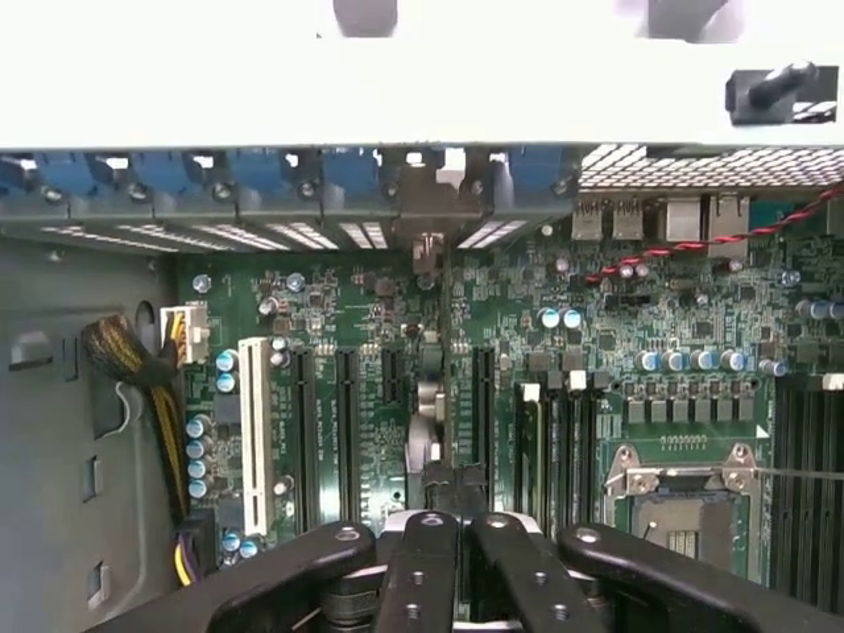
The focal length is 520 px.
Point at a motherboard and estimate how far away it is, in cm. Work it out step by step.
Pixel: (611, 379)
Edge pixels: (186, 373), (792, 394)
Apparent size = √((792 - 186)² + (394 - 373)²) = 606 px
Physical size ≈ 27.9 cm
Depth = focal length × physical size / apparent size = 520 × 27.9 / 606 = 23.9 cm
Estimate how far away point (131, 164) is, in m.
0.12
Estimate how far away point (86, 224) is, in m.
0.13
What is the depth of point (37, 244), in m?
0.15
